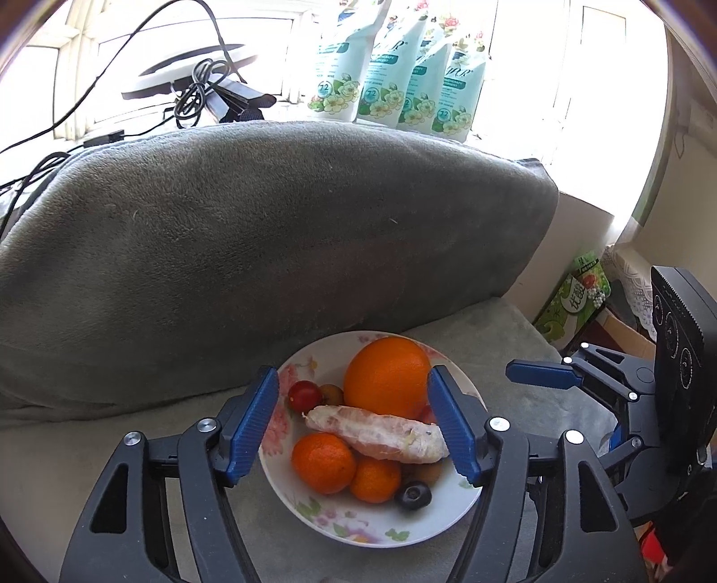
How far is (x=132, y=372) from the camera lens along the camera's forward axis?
0.141 meters

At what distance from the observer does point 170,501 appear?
0.409ft

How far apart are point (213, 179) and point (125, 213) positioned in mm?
45

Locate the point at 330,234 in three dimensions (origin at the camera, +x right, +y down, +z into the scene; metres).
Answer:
(-0.014, -0.038, 0.163)

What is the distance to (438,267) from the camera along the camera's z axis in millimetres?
242

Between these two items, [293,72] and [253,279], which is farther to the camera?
[293,72]

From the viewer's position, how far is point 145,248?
99 millimetres

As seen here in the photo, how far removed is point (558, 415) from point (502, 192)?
246 millimetres

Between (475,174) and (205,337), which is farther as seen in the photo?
(475,174)

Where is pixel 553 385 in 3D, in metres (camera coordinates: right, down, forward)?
(0.144, 0.062, 0.152)

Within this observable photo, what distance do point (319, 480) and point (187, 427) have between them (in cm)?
12.0

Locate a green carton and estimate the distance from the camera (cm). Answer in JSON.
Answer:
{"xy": [572, 301], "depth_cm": 52.6}

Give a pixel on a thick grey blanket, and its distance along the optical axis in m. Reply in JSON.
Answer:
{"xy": [269, 233], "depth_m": 0.139}

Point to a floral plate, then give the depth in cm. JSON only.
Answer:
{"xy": [314, 516], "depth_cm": 12.6}

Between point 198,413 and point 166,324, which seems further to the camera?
point 198,413

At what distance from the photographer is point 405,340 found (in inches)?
7.99

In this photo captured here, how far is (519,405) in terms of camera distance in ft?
0.769

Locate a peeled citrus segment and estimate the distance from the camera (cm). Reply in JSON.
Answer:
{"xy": [381, 433], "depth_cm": 15.1}

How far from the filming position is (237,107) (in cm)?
13.1

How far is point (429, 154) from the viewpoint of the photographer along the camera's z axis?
162 millimetres

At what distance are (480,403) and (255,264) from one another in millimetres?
130
